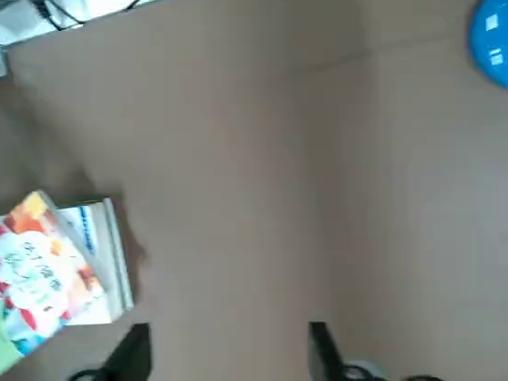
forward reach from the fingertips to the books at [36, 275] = 32.3 cm
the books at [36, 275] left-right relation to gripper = Left
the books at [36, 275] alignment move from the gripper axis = Left: 29.1 cm, down: 7.8 cm
